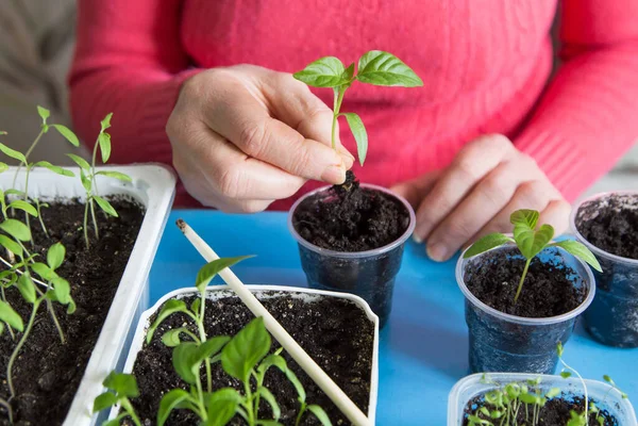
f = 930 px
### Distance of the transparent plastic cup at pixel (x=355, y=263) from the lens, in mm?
538 millimetres

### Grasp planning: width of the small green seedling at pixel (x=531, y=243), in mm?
63 millimetres

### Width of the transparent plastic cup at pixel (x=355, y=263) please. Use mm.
69 millimetres

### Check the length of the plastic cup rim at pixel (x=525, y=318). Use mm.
69 millimetres

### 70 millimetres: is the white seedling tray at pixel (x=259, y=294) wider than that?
yes

